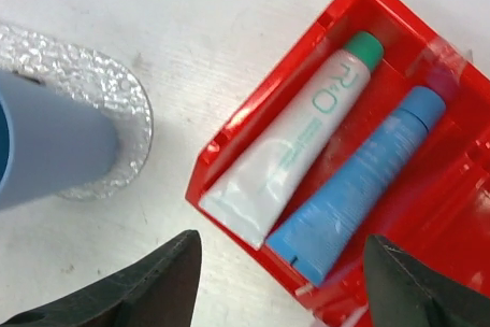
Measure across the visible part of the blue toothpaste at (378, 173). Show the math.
Actual span: about 14.7 cm
Opposite edges: (291, 264), (444, 105)
Span in pixels = sqrt((444 - 291)^2 + (264 - 105)^2) = 221 px
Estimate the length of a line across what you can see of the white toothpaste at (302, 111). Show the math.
Actual span: about 15.2 cm
Opposite edges: (227, 227), (351, 37)
Span in pixels = sqrt((351 - 227)^2 + (227 - 37)^2) = 227 px
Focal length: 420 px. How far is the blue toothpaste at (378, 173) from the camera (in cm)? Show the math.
Distance from the camera = focal length * actual span / span in pixels = 420 * 14.7 / 221 = 27.9 cm
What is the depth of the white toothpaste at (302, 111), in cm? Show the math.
Distance from the camera = focal length * actual span / span in pixels = 420 * 15.2 / 227 = 28.1 cm
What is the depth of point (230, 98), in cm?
32.2
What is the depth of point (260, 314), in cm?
33.3
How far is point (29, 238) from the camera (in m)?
0.35
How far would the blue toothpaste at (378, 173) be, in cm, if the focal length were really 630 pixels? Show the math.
Distance from the camera = focal length * actual span / span in pixels = 630 * 14.7 / 221 = 41.9 cm
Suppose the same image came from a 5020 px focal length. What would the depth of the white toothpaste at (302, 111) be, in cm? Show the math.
Distance from the camera = focal length * actual span / span in pixels = 5020 * 15.2 / 227 = 336.1 cm
